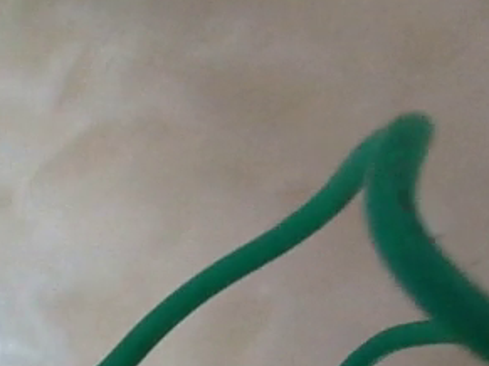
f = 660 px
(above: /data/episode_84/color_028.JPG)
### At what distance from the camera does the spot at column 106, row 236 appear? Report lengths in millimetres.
128

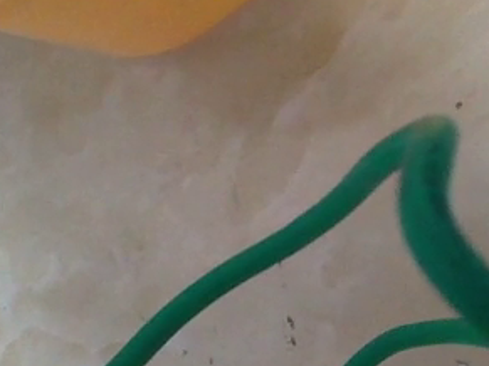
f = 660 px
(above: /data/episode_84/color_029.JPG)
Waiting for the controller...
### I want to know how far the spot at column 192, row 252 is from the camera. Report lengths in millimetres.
168

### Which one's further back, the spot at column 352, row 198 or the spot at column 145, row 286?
spot at column 145, row 286

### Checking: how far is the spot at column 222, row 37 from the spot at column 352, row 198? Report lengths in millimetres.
51

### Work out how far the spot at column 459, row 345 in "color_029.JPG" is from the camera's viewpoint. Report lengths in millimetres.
131

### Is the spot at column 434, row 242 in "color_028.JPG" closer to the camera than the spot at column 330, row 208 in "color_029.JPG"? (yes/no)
Yes

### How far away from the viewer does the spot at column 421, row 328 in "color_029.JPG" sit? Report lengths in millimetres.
136

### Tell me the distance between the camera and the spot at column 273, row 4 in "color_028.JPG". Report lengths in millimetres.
123

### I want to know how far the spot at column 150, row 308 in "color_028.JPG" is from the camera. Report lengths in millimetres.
126

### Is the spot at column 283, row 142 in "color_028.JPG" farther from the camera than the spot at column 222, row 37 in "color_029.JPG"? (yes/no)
No

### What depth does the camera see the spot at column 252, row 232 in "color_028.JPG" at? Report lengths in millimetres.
123

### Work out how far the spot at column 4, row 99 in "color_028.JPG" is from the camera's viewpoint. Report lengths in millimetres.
133

